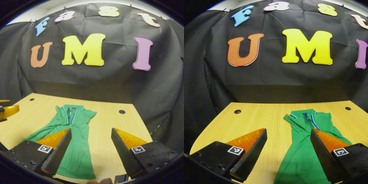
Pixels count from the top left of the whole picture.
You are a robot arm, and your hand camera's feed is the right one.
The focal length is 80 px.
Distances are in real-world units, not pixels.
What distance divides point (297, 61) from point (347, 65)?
403 mm

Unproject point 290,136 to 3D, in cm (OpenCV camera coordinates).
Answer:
(5.1, 21.4, 29.2)

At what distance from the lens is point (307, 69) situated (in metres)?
0.483

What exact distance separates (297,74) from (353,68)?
0.473m

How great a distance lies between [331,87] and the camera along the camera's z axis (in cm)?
51.3

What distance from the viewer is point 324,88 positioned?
0.521 metres

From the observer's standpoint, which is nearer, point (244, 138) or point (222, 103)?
point (244, 138)

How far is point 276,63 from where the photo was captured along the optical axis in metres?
0.491

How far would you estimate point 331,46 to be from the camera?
38.8 centimetres

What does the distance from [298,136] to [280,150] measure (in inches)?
4.10

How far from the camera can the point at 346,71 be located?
435 millimetres

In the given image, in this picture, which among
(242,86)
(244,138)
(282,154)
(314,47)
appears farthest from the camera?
(242,86)

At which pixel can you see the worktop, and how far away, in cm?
[261,115], 48.4 cm

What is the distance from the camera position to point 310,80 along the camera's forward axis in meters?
0.509

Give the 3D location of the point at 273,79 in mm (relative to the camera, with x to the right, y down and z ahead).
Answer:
(-18, -94, 533)

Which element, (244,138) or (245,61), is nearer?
(244,138)

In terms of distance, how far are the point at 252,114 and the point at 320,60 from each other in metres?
0.601

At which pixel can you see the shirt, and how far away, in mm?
(307,143), 239 mm

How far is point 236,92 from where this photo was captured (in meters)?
0.598
